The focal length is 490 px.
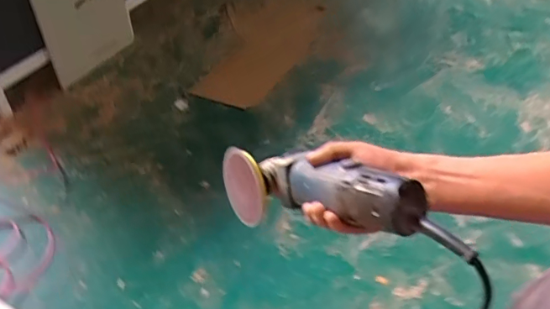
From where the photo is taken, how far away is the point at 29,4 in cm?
172.1

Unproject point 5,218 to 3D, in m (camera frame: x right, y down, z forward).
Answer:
(-0.909, 0.217, 1.610)

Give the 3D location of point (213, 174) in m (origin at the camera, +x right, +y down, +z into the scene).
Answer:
(-0.236, 0.076, 1.860)

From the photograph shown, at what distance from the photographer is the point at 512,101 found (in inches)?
88.48

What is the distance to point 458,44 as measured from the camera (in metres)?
2.542

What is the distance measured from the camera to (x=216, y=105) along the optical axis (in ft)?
6.886

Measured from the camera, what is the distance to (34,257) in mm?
1563

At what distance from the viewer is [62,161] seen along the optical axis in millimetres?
1797

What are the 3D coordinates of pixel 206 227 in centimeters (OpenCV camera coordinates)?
(-23.9, 25.8, 170.3)

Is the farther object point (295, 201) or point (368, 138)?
point (368, 138)

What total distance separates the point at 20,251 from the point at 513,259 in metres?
1.574

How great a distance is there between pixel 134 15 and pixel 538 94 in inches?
77.94

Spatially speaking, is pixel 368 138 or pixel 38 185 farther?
pixel 368 138

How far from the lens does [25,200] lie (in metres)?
1.652

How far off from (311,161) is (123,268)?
44.36 inches

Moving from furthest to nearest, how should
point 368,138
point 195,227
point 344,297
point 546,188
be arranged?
point 368,138, point 195,227, point 344,297, point 546,188

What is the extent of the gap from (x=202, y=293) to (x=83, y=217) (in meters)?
0.486

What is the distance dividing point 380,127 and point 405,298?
820mm

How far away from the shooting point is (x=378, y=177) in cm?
49.3

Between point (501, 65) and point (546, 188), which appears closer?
point (546, 188)

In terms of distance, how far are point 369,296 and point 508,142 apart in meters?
1.039

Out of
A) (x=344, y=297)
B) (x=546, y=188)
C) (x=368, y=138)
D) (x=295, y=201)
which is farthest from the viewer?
(x=368, y=138)

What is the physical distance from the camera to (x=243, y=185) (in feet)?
2.071
